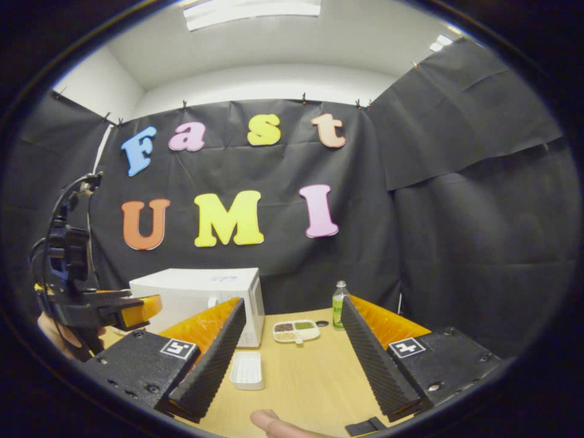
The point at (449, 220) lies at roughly 0.567m from the camera.
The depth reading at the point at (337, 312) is 0.565m.
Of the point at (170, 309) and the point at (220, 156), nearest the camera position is the point at (170, 309).
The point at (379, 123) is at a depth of 0.975m.
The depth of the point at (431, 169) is 0.646m.
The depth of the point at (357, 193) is 0.981m.
